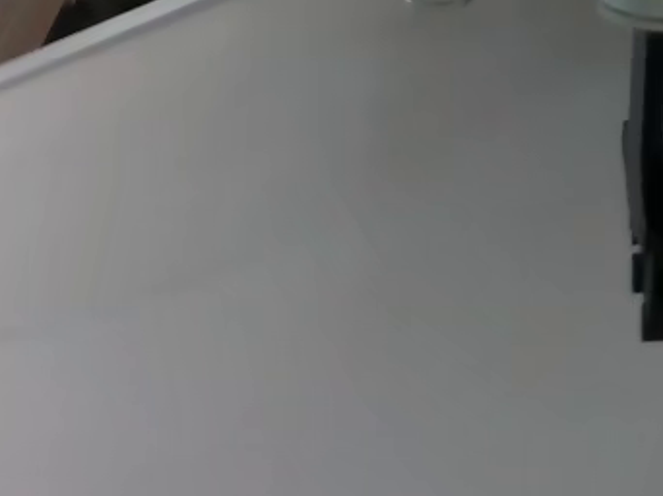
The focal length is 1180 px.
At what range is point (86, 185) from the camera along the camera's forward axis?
48.81 inches

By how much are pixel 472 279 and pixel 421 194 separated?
4.91 inches

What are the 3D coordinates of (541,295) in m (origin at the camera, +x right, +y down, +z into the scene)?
(0.143, 0.033, 0.820)

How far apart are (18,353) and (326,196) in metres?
0.318

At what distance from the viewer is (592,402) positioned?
0.735 m

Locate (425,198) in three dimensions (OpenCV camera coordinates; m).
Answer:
(0.075, -0.040, 0.957)

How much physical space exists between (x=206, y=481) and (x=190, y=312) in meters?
0.195

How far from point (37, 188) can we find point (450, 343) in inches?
24.72

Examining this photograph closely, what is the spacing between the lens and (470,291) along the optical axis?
2.800 feet

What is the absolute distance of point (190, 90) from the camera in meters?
1.291

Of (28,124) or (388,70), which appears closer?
(388,70)

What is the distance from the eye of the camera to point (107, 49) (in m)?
1.476

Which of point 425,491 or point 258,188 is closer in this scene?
point 425,491

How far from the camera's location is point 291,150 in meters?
1.104

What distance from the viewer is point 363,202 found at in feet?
3.252

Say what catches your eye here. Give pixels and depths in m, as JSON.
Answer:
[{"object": "table", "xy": [223, 450], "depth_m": 0.847}]

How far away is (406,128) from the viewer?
1.043 metres

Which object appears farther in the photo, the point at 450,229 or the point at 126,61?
the point at 126,61
